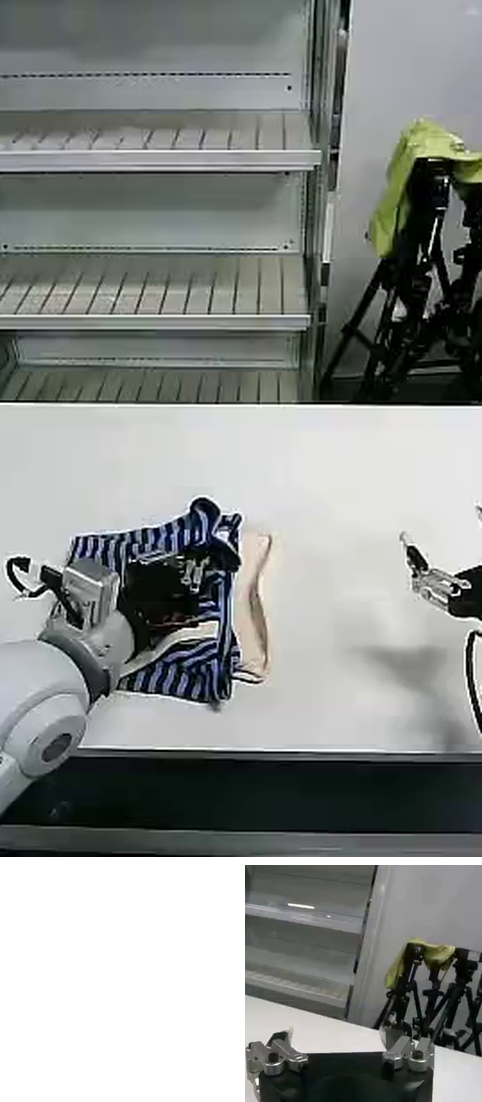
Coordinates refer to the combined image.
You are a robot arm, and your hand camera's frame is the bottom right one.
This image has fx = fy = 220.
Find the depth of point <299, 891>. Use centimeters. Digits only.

141.2

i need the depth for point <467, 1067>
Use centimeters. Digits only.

53.2

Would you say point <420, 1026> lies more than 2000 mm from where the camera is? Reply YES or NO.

NO

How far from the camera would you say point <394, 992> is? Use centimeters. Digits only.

115.3

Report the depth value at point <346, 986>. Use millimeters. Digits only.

1377

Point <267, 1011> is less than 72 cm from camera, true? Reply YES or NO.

YES

